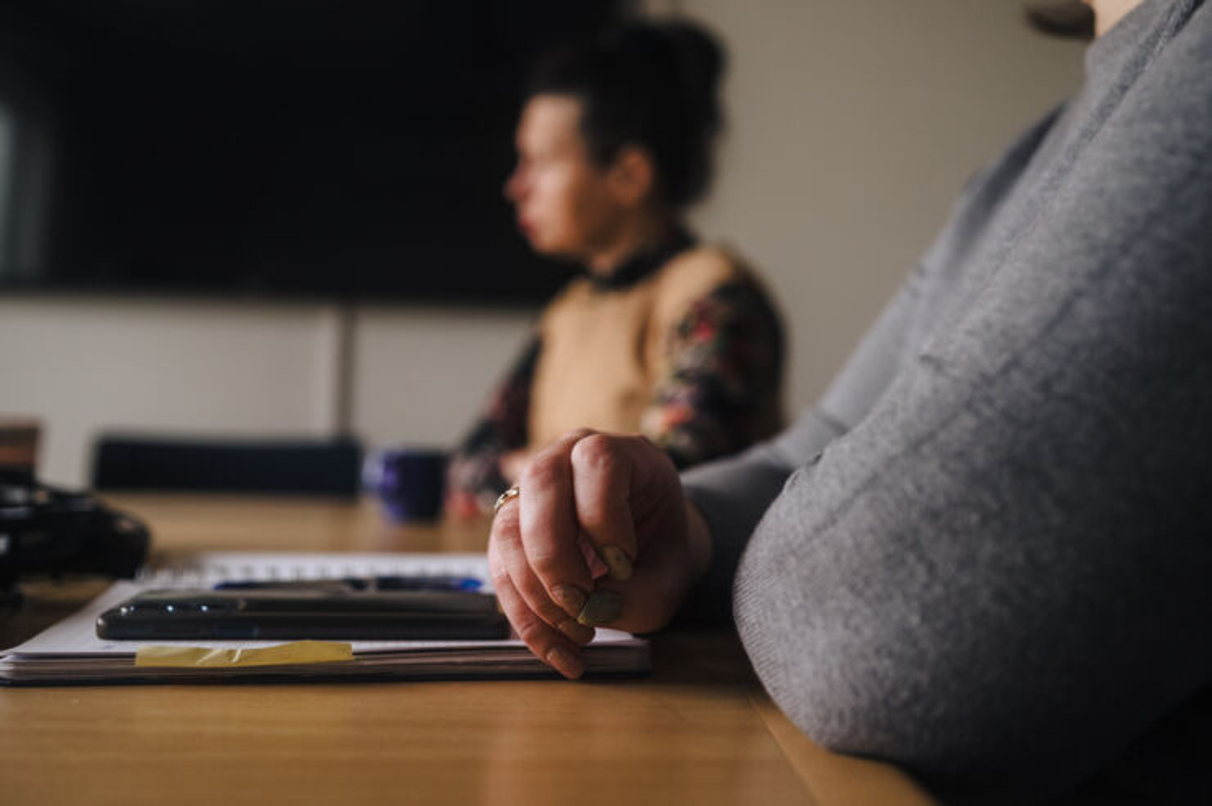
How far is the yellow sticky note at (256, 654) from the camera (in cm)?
35.9
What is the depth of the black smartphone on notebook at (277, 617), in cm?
39.8
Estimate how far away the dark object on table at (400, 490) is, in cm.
106.2
